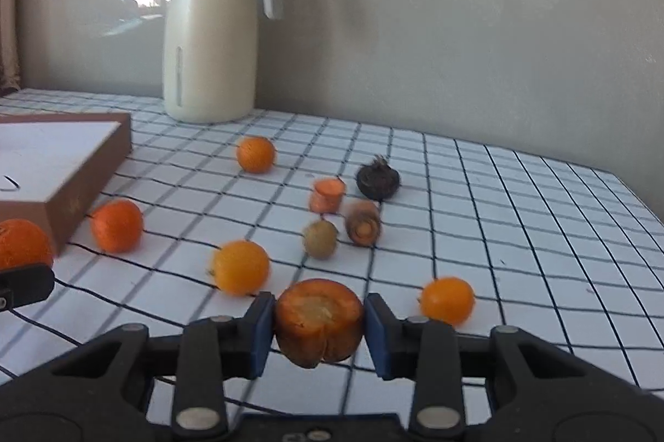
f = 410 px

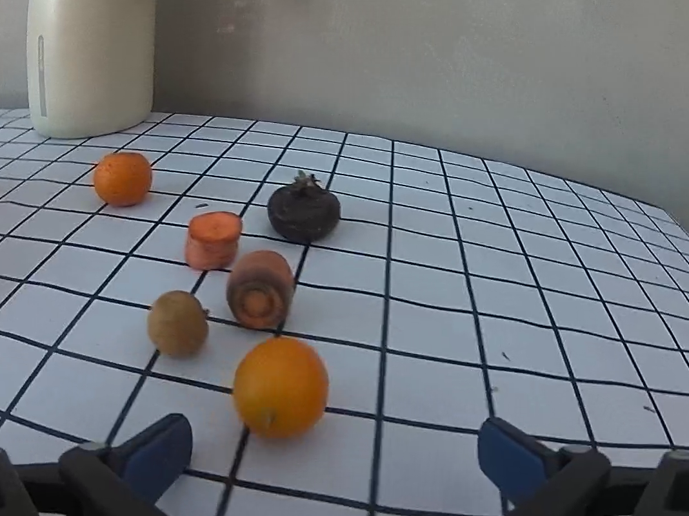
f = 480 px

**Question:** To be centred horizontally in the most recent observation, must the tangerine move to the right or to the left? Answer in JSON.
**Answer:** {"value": "right"}

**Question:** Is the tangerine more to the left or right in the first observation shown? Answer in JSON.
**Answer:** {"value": "left"}

